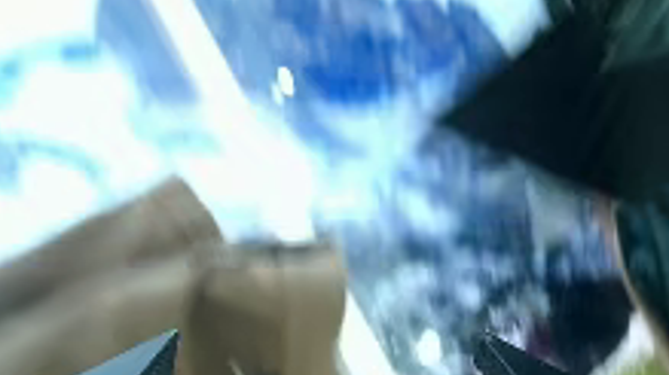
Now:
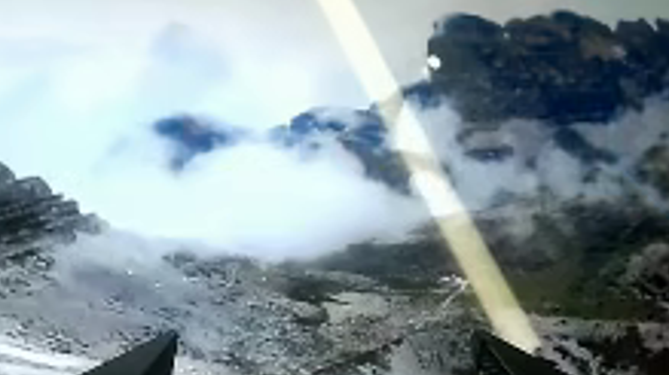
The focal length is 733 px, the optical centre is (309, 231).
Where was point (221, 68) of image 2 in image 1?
out of view
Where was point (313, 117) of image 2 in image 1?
out of view
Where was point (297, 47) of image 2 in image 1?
out of view
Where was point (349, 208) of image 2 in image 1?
out of view
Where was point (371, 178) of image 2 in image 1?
out of view
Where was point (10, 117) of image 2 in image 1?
out of view
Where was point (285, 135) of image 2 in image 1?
out of view
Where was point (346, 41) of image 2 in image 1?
out of view
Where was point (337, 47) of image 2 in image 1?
out of view
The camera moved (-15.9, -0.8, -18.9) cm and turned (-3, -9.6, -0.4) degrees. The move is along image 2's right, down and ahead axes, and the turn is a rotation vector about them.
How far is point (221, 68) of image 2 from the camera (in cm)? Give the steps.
Match in image 1: out of view, so can't triangulate
Depth ≈ 56.3 cm
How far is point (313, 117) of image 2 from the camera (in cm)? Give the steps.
Match in image 1: out of view, so can't triangulate
Depth ≈ 57.8 cm
